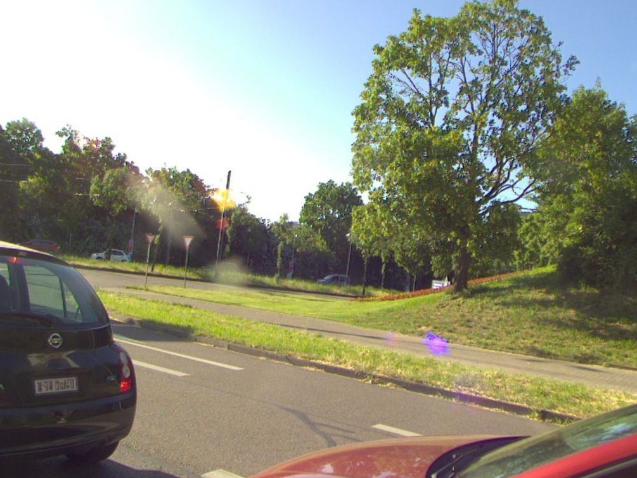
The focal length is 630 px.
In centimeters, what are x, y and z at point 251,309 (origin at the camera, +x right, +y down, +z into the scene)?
(-290, 292, 2664)

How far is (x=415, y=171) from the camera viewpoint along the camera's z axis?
24.1 meters

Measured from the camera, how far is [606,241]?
20.4 metres

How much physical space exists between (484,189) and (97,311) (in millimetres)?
18034

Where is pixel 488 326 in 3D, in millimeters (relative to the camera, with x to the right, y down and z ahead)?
(5417, 2709, 19964)

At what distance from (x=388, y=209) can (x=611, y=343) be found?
765 cm

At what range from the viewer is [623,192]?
21.0m

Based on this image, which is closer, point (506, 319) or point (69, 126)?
point (506, 319)

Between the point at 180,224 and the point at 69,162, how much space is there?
580 inches

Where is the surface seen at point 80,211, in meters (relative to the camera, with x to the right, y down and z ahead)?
(-27.93, -3.03, 73.25)

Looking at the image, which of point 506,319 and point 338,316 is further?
point 338,316

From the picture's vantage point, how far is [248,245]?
7983 cm

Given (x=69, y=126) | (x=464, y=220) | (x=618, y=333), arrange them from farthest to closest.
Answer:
(x=69, y=126) → (x=464, y=220) → (x=618, y=333)

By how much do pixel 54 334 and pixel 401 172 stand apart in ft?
56.1

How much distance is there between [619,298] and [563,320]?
224 centimetres

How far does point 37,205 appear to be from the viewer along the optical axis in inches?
2856

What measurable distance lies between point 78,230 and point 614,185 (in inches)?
2568

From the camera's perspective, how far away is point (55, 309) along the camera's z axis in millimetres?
3923

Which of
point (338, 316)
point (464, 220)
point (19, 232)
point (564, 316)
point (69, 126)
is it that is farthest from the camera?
point (69, 126)

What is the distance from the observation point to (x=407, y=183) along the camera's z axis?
2020 cm

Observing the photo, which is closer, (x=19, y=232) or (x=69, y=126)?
(x=19, y=232)

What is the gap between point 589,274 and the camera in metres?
21.7

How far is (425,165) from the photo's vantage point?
19702 millimetres
